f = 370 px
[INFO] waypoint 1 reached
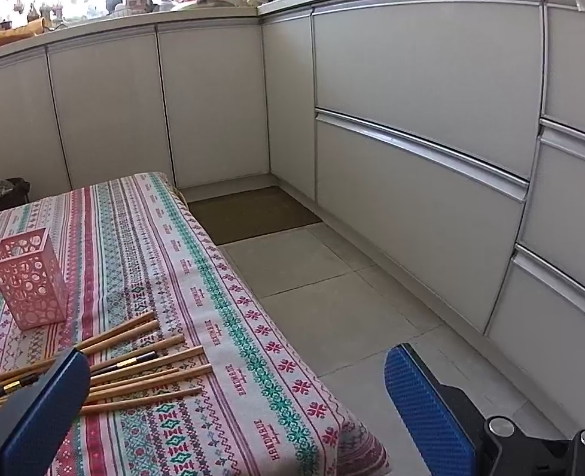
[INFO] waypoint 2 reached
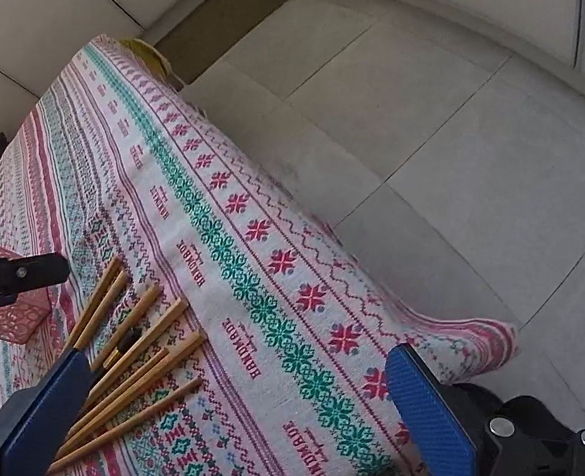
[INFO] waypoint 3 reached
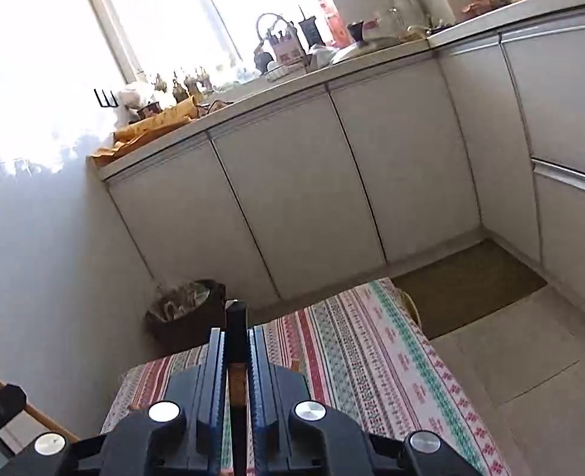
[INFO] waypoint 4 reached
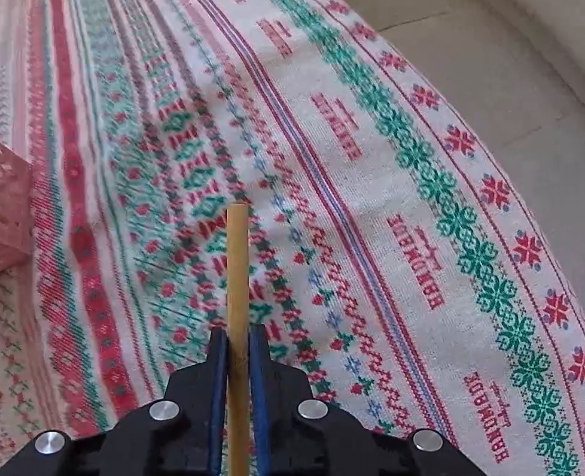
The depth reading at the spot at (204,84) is 18.0cm.
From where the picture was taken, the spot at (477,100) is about 51.4cm away.
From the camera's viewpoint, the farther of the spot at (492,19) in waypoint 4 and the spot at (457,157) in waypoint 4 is the spot at (492,19) in waypoint 4.
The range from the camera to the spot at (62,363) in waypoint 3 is 65.9cm.
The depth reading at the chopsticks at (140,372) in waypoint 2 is 21.9cm.
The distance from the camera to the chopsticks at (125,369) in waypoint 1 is 30.8cm.
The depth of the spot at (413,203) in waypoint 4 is 14.7cm.
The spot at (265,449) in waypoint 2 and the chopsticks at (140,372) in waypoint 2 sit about 10.5cm from each other.
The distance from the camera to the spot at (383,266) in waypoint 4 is 14.1cm.
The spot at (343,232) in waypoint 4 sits 14.8cm from the camera.
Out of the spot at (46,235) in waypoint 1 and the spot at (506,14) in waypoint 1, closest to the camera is the spot at (46,235) in waypoint 1.
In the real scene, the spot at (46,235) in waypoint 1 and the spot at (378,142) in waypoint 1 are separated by 73.9cm, point to point.
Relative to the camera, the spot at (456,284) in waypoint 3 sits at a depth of 113.9cm.
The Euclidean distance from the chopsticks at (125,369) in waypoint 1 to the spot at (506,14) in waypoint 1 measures 72.3cm.
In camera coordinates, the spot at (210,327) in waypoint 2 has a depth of 21.1cm.
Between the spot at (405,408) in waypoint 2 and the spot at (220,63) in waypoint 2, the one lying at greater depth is the spot at (220,63) in waypoint 2.
